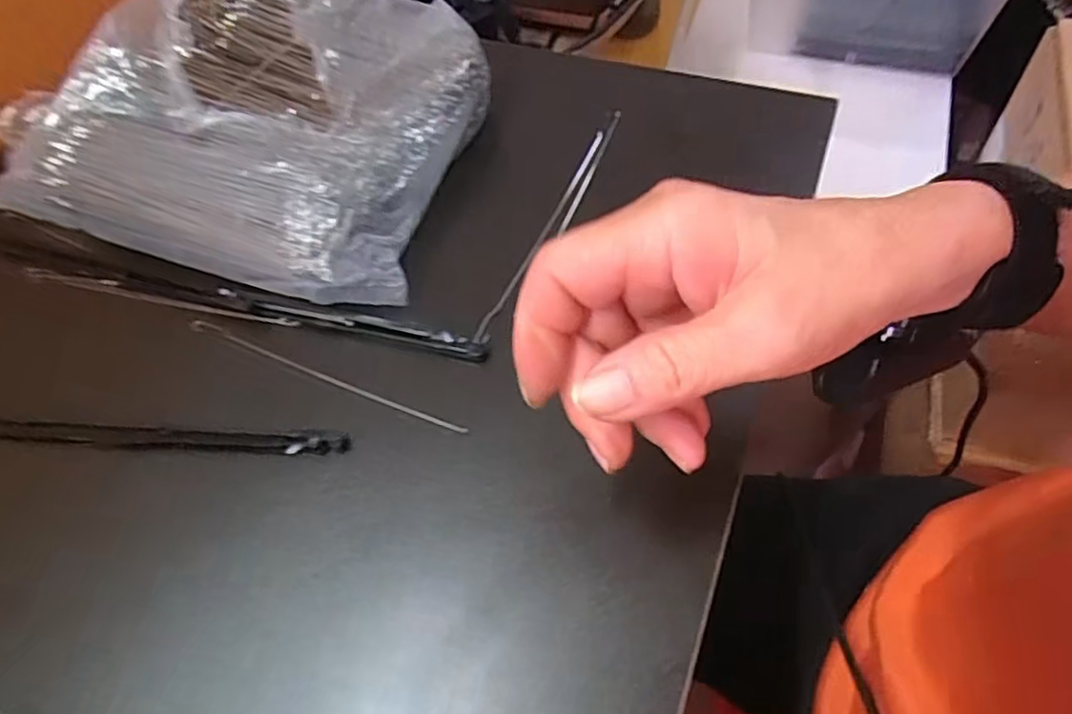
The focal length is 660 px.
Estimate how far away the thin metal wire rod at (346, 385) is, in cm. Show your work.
Edge pixels: (195, 323), (464, 435)
Physical size ≈ 14.4 cm
Size in the image = √((464 - 195)² + (435 - 323)²) = 291 px
Distance = focal length · physical size / size in the image = 660 · 14.4 / 291 = 32.7 cm
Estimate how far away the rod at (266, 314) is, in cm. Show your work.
Edge pixels: (3, 250), (490, 356)
Physical size ≈ 26.2 cm
Size in the image = √((490 - 3)² + (356 - 250)²) = 498 px
Distance = focal length · physical size / size in the image = 660 · 26.2 / 498 = 34.7 cm
